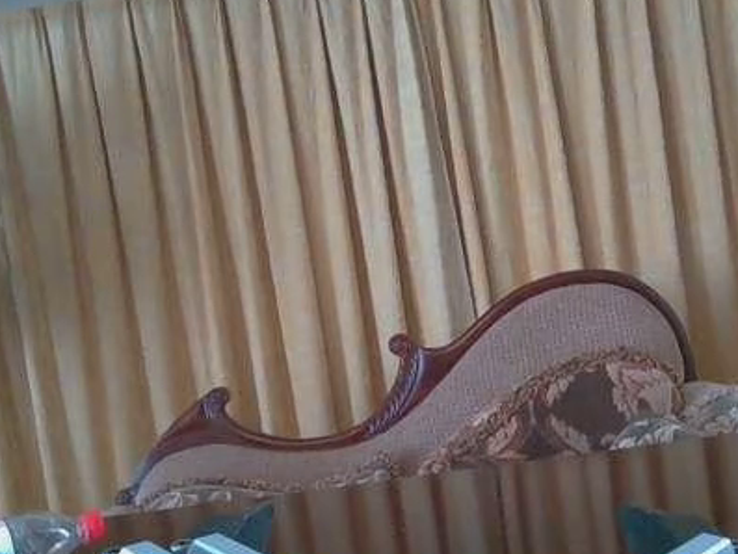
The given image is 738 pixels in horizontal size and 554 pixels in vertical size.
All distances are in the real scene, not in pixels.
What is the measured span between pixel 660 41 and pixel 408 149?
97.3 centimetres

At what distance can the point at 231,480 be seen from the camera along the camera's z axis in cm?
193.9

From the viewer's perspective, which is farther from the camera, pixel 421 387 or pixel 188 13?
pixel 188 13

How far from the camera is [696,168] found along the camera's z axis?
253.1cm

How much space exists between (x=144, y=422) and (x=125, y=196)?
83.2 cm

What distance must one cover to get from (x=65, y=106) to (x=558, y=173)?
1793 mm

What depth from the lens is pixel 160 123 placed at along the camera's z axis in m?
2.742

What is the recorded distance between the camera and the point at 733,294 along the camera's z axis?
8.172 feet

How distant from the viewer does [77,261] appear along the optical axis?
2.738 meters

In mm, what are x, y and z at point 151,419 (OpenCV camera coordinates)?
(-797, 526, 2686)

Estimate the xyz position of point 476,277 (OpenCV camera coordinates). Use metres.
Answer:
(0.385, 0.005, 2.581)

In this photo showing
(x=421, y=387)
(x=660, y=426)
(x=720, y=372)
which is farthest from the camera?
(x=720, y=372)

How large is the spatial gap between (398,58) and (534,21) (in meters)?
0.500

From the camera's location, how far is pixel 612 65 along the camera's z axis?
2612 millimetres

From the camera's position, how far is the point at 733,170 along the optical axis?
253.2 centimetres

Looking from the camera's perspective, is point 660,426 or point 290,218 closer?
point 660,426

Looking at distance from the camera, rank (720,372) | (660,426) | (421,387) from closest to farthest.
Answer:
1. (660,426)
2. (421,387)
3. (720,372)

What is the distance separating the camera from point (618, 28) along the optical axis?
2.601 meters

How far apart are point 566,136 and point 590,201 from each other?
0.810 ft

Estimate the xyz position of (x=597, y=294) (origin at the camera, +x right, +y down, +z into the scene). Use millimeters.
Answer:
(639, 49, 2003)

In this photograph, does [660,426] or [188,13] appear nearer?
[660,426]

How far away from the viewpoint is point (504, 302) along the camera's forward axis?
2068 millimetres

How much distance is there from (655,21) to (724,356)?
1207mm
